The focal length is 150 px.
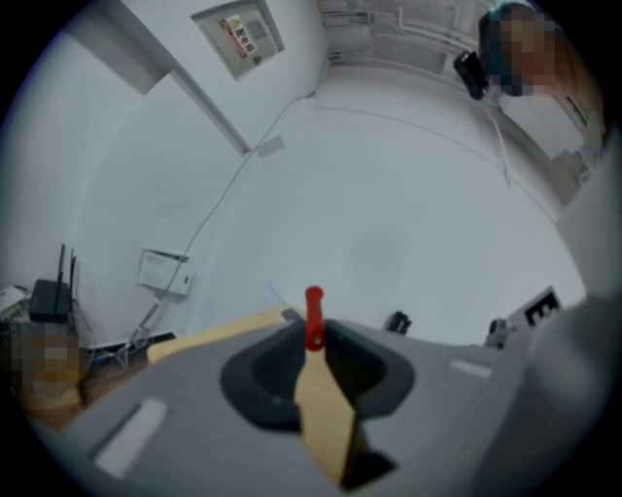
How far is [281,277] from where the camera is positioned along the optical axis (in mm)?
718

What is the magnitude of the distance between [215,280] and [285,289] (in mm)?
476

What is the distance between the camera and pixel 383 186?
0.692m

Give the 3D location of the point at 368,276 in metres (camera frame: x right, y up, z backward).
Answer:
(0.257, -0.124, -0.633)

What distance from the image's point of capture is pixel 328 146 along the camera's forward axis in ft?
2.663

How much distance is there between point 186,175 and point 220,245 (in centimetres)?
45.0

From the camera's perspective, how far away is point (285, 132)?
2.815 feet

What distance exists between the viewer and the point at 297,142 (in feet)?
2.849

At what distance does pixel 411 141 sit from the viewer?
701 millimetres

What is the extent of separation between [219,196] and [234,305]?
0.660 metres

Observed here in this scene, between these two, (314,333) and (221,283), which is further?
(221,283)

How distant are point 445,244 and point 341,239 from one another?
52.8cm

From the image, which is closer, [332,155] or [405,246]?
[405,246]

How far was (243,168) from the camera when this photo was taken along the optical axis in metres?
0.845

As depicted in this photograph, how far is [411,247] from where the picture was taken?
2.006 ft

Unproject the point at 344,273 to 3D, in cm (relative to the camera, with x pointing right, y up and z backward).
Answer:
(14.9, -11.2, -65.8)

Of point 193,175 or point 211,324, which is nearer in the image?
point 193,175

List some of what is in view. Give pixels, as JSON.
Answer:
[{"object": "red stick", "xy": [314, 309]}]
